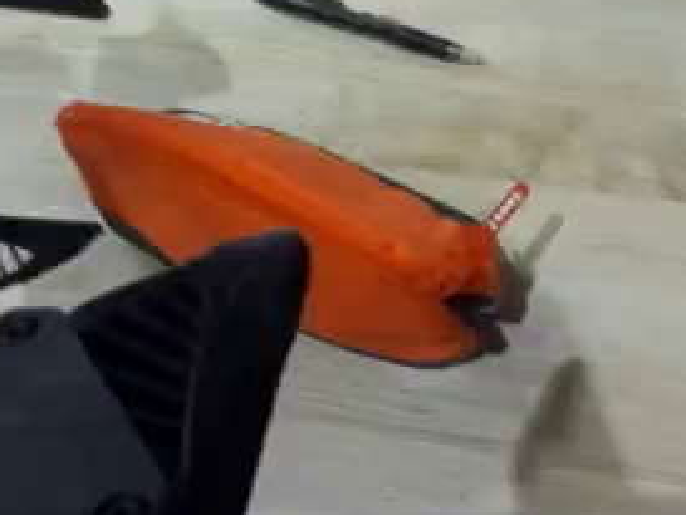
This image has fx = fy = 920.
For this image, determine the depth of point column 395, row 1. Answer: 20.5 in
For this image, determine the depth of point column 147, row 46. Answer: 22.1 in
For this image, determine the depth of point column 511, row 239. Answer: 18.3 in
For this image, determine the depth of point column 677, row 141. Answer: 17.7 in
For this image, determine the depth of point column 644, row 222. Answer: 17.5 in
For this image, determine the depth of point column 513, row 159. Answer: 18.7 in
